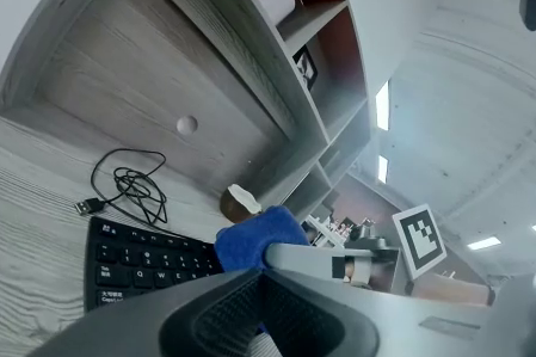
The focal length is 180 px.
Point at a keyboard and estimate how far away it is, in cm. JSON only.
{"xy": [129, 262], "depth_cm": 12.1}
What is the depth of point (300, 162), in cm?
55.3
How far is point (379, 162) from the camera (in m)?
3.93
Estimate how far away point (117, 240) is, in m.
0.13
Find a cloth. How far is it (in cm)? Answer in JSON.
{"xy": [240, 245], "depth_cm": 17.6}
